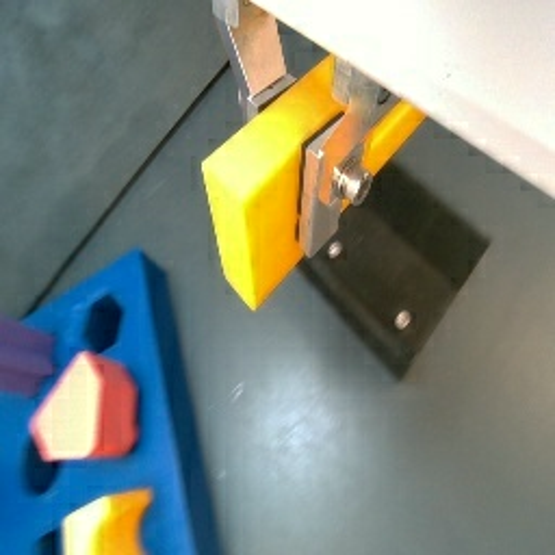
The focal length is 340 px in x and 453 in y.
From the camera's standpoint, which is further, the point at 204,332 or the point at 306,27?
the point at 204,332

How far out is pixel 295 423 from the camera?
0.971 ft

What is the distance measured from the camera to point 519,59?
59 mm

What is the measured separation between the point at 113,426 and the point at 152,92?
0.285m

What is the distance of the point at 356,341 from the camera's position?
30.1 cm

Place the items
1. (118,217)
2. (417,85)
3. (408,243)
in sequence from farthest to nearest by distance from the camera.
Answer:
(118,217) > (408,243) > (417,85)

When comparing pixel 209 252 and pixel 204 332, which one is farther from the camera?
pixel 209 252

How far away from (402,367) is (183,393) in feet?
0.633

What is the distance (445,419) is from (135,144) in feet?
1.256

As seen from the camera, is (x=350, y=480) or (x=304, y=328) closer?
(x=350, y=480)

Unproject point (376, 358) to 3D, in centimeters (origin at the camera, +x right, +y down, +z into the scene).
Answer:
(9.1, 5.1, 29.3)

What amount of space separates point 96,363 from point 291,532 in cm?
18.3

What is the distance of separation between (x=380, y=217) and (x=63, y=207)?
34.5cm

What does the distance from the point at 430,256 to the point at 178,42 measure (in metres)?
0.326

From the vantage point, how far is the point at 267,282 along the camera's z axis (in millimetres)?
145

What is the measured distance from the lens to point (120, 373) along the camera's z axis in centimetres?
26.9

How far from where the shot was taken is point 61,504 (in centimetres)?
27.5

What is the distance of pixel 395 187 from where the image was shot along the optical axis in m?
0.298

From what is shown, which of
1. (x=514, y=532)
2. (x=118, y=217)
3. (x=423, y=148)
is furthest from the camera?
(x=118, y=217)

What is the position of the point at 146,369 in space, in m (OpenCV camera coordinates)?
(-0.106, 0.057, 0.287)

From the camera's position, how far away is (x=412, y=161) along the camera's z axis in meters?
0.331

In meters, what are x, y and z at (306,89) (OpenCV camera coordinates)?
(0.014, -0.055, 0.131)

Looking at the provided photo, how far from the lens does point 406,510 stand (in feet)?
0.852
